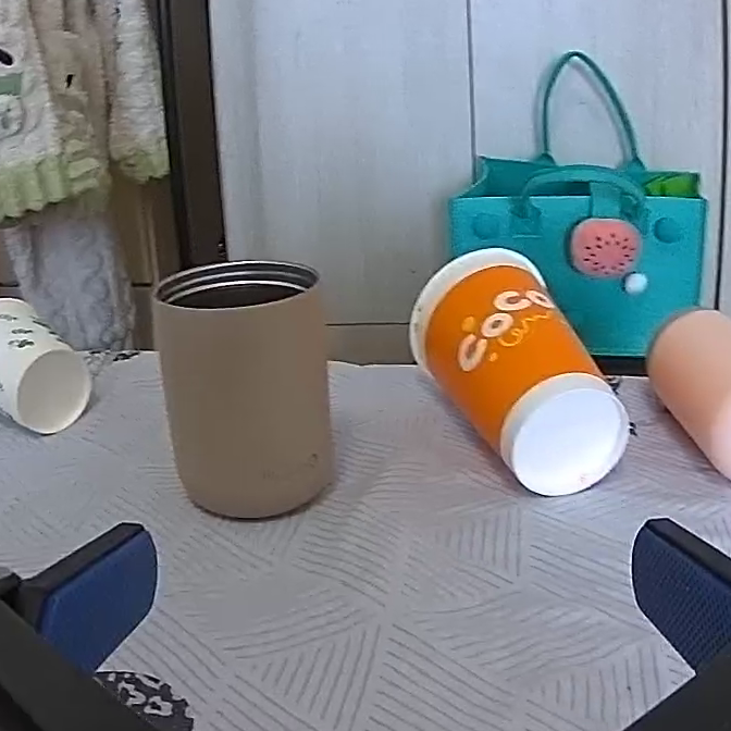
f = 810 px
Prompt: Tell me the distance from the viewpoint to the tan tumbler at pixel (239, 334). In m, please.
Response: 0.321

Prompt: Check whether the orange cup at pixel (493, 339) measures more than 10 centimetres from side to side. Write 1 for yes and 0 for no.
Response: 0

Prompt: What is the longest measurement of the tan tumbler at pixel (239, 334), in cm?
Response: 11.7

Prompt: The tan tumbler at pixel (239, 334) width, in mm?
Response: 72

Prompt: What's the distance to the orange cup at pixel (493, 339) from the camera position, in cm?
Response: 39.4

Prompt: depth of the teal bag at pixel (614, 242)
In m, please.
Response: 0.861

